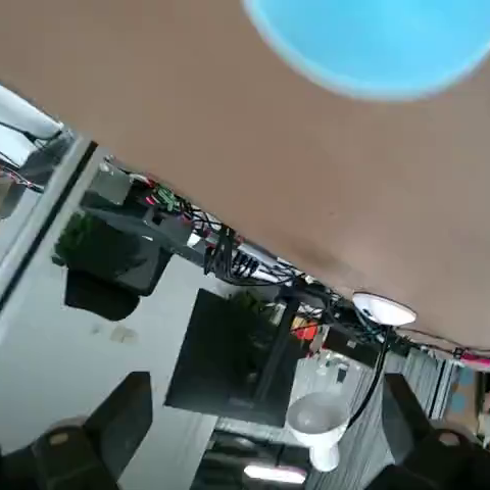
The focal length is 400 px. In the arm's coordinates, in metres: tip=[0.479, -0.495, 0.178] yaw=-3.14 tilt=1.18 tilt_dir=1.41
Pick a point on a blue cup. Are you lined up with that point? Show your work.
Blue cup: at (401, 50)
Where the gripper would land if lowered straight down: (387, 80)
Offset right in the image ≈ 0.001 m
Offset up in the image ≈ 0.007 m
Image right, in the arm's axes = (cos(yaw), sin(yaw)) = (cos(-3.14), sin(-3.14)) = (-1.000, -0.002)
Image up, in the arm's axes = (-sin(yaw), cos(yaw)) = (0.002, -1.000)
Move = offset right · image right + offset up · image up = 0.001 · (-1.000, -0.002) + 0.007 · (0.002, -1.000) = (-0.001, -0.007) m
Target = tip + move = (0.479, -0.495) + (-0.001, -0.007) = (0.478, -0.502) m
Distance to move = √((-0.001)² + (-0.007)²) = 0.007 m
Lined up (within 0.02 m)? 0.007 < 0.02, so yes
